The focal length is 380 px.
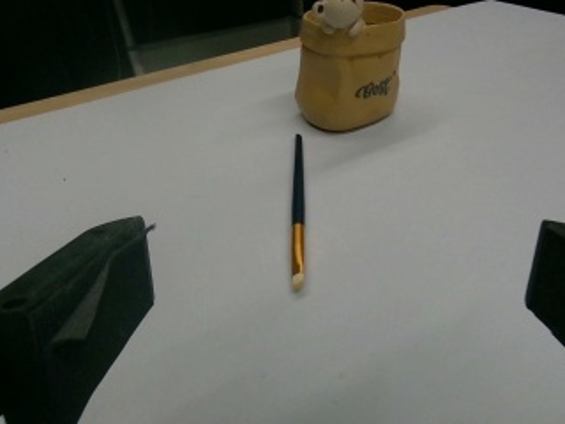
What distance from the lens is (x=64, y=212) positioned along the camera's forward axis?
253mm

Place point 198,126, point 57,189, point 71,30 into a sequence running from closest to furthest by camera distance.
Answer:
point 57,189 → point 198,126 → point 71,30

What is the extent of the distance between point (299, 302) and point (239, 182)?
10.8 centimetres

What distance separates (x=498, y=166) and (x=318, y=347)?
18.4 cm

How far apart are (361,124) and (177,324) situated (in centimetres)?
20.3

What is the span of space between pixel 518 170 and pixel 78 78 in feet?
5.64

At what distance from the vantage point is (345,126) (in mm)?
295

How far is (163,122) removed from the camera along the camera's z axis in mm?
341

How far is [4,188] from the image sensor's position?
27.9cm

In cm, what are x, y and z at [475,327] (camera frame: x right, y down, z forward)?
(8.6, 5.2, 16.5)

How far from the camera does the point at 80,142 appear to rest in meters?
0.33

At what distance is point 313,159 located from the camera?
27.8 cm

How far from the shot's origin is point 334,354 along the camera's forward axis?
0.16 meters

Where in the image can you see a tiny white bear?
(336, 11)

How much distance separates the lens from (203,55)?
165.5cm

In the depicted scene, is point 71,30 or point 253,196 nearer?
point 253,196

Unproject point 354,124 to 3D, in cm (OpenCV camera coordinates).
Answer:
(5.6, -6.8, 29.6)

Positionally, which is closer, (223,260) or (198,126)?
(223,260)
